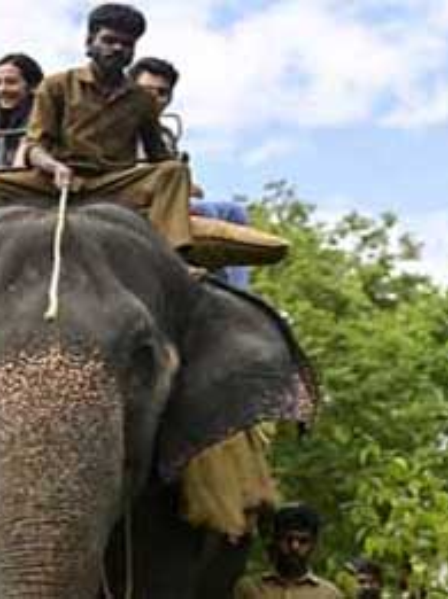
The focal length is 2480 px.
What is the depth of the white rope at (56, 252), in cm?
561.3
